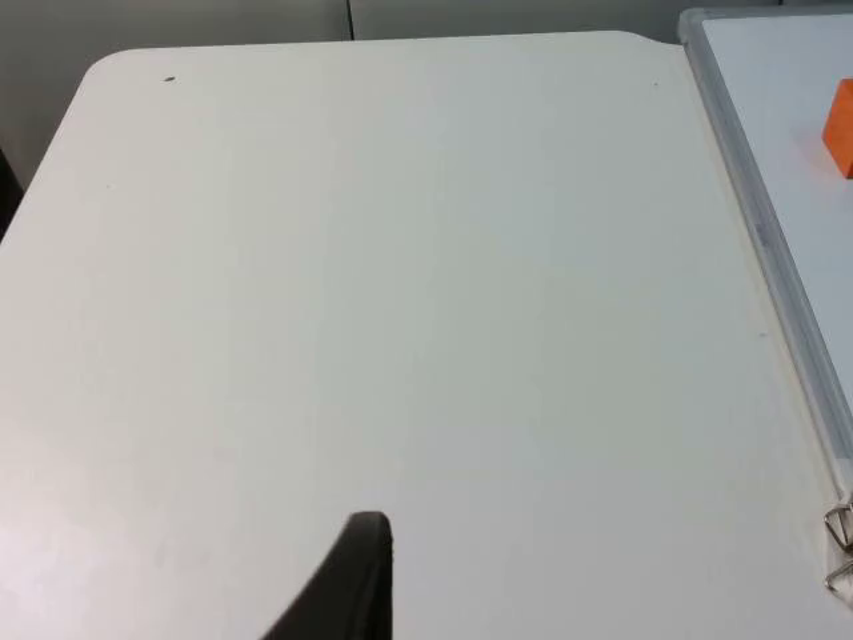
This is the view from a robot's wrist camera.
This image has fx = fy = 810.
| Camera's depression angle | 48° |
